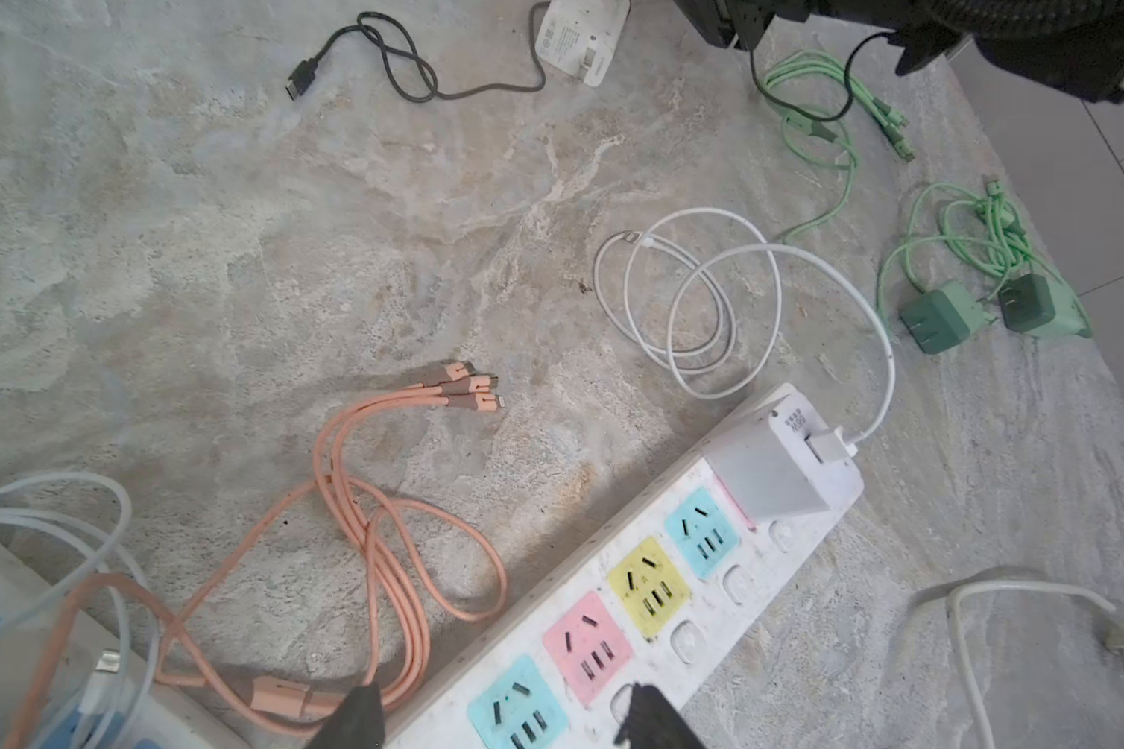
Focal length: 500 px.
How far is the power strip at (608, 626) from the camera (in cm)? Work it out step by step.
Real span ≈ 8.3 cm
Edges: (556, 568), (680, 707)
Span in the image = √((680 − 556)² + (707 − 568)²) = 186 px
Depth = focal length × real span / span in the image = 500 × 8.3 / 186 = 22.3 cm
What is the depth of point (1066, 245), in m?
0.527
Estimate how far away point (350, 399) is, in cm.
26.2
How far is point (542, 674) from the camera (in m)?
0.220
